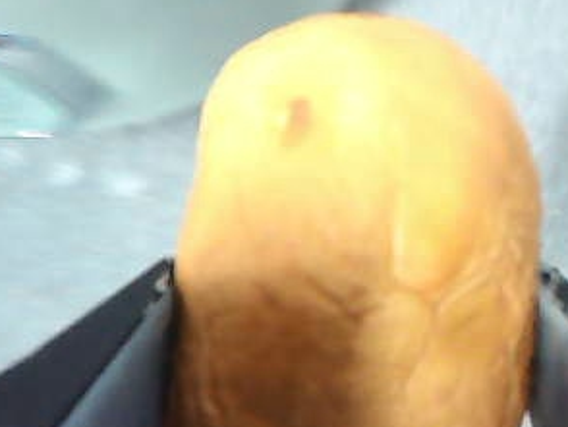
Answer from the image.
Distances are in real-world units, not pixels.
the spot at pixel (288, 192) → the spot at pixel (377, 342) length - 20 mm
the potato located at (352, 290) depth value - 98 mm
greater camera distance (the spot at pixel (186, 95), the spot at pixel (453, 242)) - The spot at pixel (186, 95)
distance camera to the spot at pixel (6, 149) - 340 mm
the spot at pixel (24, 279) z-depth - 332 mm
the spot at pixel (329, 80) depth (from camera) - 105 mm
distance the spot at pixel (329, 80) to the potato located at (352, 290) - 26 mm
